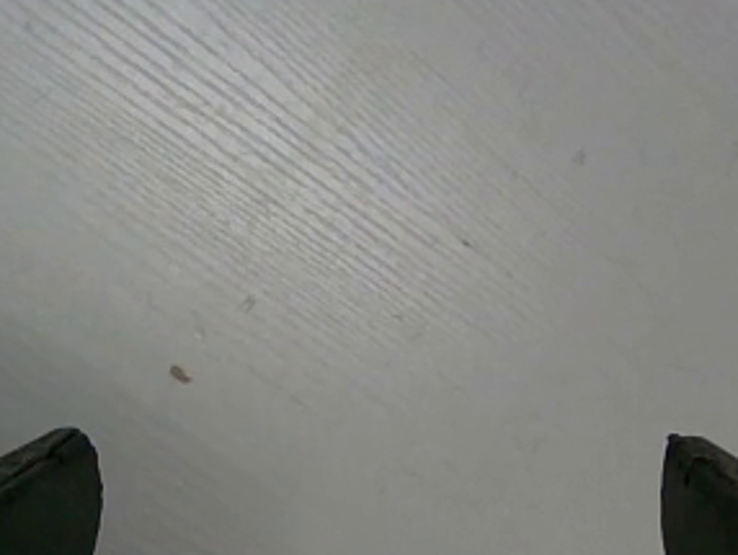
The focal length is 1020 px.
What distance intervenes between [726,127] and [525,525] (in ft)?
0.53

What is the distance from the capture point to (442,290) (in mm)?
331

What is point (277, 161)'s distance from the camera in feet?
1.02

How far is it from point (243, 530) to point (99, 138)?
0.411 feet

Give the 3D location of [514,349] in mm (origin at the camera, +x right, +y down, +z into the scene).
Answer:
(50, 25, 341)

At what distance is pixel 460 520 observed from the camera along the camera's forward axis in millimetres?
338

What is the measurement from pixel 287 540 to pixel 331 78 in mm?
145

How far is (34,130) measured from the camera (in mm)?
287

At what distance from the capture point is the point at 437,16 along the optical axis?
1.068 feet

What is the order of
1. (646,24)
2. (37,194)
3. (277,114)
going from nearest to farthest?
1. (37,194)
2. (277,114)
3. (646,24)

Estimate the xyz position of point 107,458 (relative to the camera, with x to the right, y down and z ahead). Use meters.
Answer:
(-0.077, 0.053, 0.298)

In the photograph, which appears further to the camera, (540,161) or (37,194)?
(540,161)

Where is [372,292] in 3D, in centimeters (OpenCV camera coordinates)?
(0.2, 0.5, 32.3)

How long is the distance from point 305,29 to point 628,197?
12.6 cm

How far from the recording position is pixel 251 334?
1.019ft

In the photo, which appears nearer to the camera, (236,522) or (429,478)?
(236,522)

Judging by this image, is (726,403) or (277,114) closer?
(277,114)

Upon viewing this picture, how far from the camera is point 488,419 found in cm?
34.0

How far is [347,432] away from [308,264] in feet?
0.18

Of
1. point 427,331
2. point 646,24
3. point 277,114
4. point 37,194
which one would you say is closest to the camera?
point 37,194

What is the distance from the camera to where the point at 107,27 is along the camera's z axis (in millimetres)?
292

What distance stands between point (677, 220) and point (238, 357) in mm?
165

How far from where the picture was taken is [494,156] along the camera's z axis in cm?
33.5
